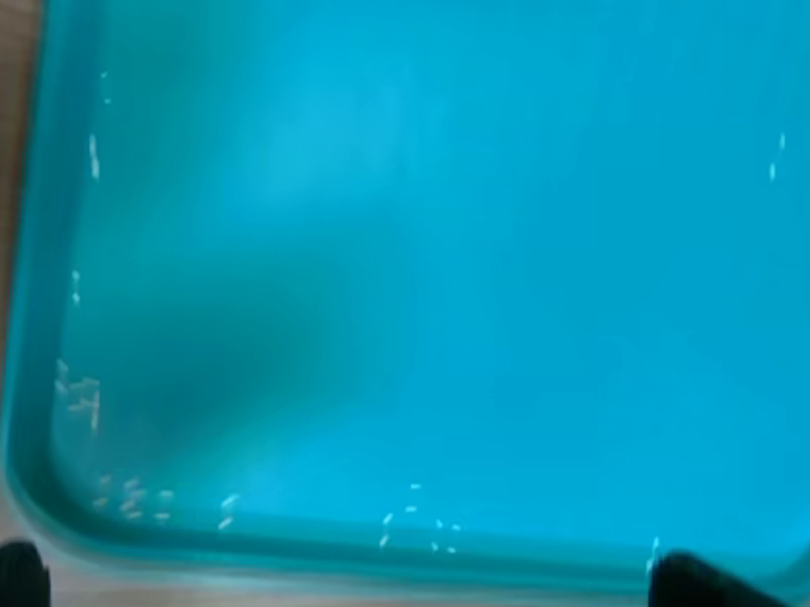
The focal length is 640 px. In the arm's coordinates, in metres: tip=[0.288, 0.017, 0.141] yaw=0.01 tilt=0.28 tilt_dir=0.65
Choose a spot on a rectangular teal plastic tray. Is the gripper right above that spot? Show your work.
Rectangular teal plastic tray: pixel (493, 300)
Going straight down, the gripper lands at: (257, 331)
Offset right in the image ≈ 0.093 m
Offset up in the image ≈ 0.008 m
Image right, in the arm's axes = (cos(yaw), sin(yaw)) = (cos(0.01), sin(0.01)) = (1.000, 0.010)
Image up, in the arm's axes = (-sin(yaw), cos(yaw)) = (-0.010, 1.000)
Move = offset right * image right + offset up * image up = 0.093 * (1.000, 0.010) + 0.008 * (-0.010, 1.000) = (0.093, 0.009) m
New position = tip + move = (0.288, 0.017) + (0.093, 0.009) = (0.381, 0.026) m
Distance to move = sqrt(0.093^2 + 0.009^2) = 0.093 m
Lined up (within 0.02 m)? 0.093 >= 0.02, so no
